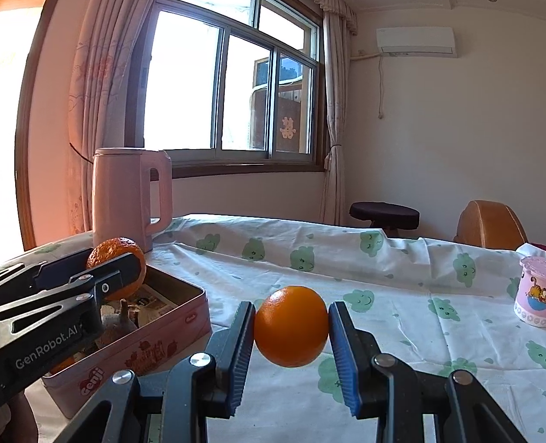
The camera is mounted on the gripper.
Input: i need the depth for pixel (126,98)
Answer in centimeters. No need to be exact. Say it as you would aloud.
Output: one hundred two centimetres
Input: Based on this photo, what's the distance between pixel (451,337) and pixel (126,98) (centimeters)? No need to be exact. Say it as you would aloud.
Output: one hundred forty centimetres
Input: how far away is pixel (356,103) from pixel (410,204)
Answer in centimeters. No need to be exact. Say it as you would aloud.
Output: one hundred fourteen centimetres
